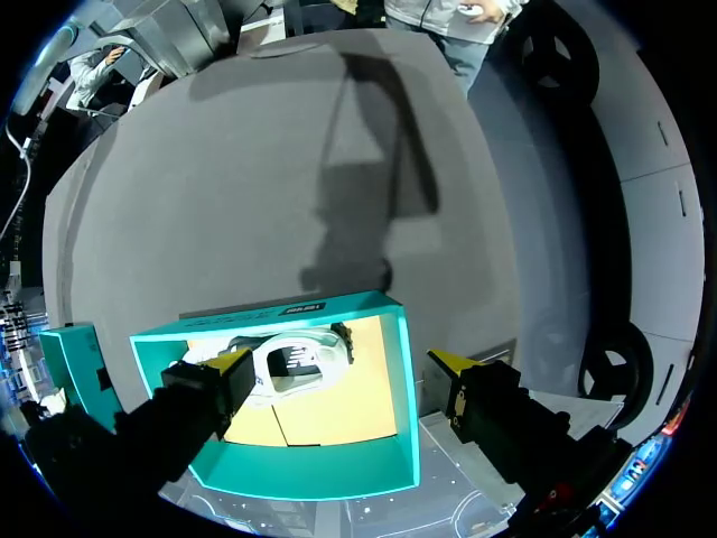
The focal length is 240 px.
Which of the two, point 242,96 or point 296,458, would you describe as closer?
point 296,458

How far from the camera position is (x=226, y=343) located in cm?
30.2

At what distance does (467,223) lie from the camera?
37.4 cm

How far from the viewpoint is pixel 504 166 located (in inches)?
15.28

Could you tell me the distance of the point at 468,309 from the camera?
0.375 metres

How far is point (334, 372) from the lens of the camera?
27.0 cm

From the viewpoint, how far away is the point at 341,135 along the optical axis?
0.364 metres

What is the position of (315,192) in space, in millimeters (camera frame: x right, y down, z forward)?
(-56, -122, 364)

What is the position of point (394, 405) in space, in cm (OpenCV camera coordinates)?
(7.4, 22.7, 34.2)

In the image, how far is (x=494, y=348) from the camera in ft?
1.241

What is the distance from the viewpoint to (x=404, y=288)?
0.370 metres

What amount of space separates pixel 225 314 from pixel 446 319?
1.215ft

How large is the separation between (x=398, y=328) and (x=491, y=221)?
0.955 ft

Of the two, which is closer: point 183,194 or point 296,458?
point 296,458

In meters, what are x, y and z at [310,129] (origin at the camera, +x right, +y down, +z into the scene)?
(-0.070, -0.244, 0.362)

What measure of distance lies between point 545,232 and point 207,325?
67.4cm

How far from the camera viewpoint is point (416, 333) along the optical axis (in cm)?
37.1

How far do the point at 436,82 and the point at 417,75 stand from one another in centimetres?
4.4

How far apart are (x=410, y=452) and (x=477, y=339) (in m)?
0.234

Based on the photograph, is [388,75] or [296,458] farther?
[388,75]

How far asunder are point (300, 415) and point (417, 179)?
18.03 inches
